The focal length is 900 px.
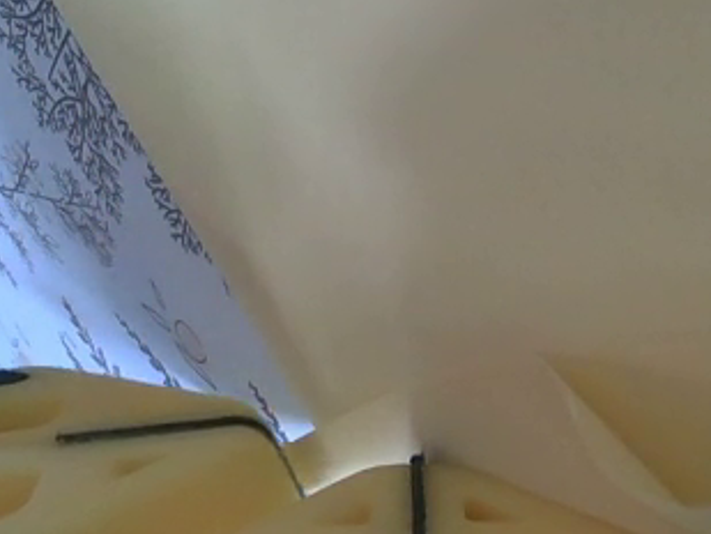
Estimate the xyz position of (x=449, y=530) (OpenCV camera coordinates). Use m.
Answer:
(0.008, 0.022, 0.077)

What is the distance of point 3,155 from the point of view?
16.5 centimetres

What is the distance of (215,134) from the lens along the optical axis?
9.5cm

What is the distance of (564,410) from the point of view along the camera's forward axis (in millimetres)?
72

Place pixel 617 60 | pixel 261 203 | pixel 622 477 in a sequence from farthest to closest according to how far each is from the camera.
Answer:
pixel 261 203 > pixel 622 477 > pixel 617 60

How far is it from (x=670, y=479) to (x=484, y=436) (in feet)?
0.067

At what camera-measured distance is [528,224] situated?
2.53 inches

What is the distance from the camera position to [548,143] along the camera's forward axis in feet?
0.193

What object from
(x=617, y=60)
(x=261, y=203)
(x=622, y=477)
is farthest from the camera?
(x=261, y=203)

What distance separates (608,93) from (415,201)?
2.4 centimetres

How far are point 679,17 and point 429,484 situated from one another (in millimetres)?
53

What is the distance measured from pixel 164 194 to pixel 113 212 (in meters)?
0.021

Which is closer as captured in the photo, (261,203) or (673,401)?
(673,401)

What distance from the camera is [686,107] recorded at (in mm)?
49

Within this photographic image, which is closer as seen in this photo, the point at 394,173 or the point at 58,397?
the point at 394,173

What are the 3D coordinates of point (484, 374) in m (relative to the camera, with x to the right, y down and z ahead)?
(0.011, 0.009, 0.078)

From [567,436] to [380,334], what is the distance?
22 millimetres

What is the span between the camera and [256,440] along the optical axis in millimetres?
98

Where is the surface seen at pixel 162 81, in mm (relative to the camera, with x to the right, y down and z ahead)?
(-21, -20, 99)

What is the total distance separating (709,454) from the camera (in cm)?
6.2

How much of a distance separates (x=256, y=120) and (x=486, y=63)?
0.108 ft

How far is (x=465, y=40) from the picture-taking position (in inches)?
2.35

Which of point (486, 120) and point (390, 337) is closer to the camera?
point (486, 120)
